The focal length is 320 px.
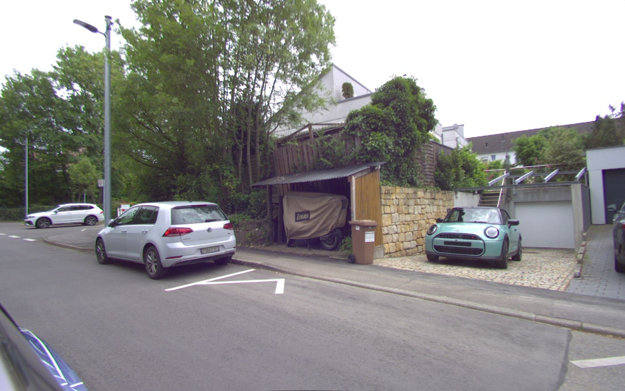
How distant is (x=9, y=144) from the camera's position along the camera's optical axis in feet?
102

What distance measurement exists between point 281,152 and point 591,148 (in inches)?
555

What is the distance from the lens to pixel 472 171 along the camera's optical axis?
1401 centimetres

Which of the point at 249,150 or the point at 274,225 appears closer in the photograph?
the point at 274,225

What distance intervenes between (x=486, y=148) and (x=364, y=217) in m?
49.7

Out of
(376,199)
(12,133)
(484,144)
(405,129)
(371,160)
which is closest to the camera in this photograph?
(376,199)

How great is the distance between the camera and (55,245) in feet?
38.7

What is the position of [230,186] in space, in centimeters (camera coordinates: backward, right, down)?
(-1070, -254, -26)

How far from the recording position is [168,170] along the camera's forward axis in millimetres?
15167

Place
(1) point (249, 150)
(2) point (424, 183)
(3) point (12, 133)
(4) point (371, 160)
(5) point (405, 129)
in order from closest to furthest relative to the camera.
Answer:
(4) point (371, 160) → (5) point (405, 129) → (2) point (424, 183) → (1) point (249, 150) → (3) point (12, 133)

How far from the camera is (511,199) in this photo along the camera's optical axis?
15809 mm

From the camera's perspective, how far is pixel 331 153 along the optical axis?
9.60 m

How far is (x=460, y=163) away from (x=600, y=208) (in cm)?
595

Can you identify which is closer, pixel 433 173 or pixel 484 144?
pixel 433 173

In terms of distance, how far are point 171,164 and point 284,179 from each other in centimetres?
817

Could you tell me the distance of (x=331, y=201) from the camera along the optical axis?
25.1 ft

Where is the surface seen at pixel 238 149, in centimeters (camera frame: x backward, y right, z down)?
(-1269, -272, -170)

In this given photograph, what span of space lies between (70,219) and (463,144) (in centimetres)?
2598

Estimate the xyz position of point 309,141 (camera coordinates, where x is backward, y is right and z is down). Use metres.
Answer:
(-10.19, 0.06, -1.62)

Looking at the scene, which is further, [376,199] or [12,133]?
[12,133]

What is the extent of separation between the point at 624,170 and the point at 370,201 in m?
11.4

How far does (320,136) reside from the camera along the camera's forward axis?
10561 mm

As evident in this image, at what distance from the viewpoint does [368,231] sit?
22.5 feet
